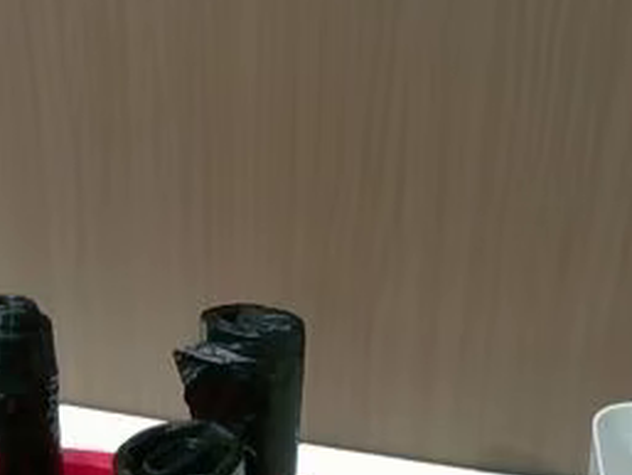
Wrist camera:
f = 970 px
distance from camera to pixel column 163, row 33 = 58.1 cm
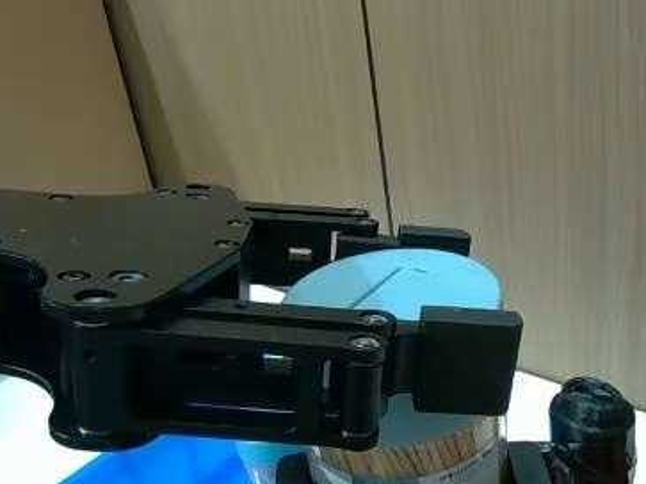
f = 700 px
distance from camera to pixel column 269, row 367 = 10.9 cm
